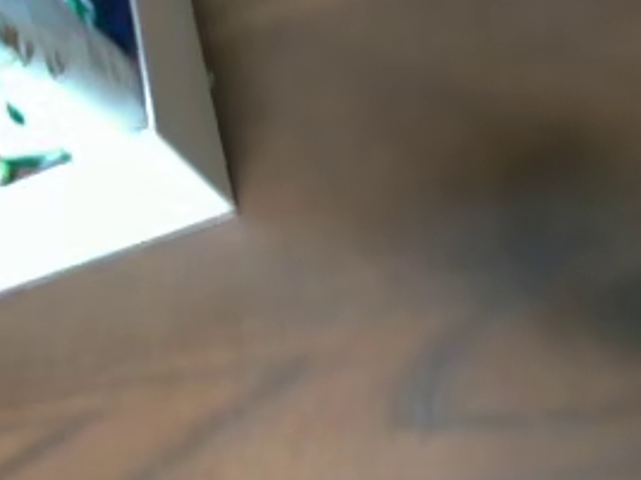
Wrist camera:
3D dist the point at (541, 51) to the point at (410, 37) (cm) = 6.4
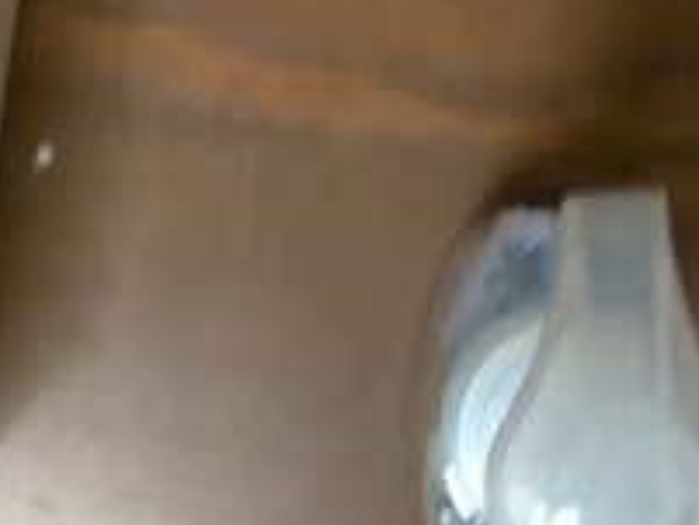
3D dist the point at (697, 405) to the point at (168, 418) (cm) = 19.4
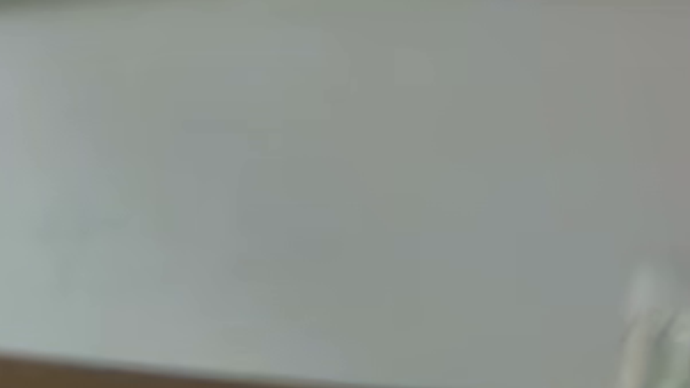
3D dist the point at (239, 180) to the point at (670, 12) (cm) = 34.8
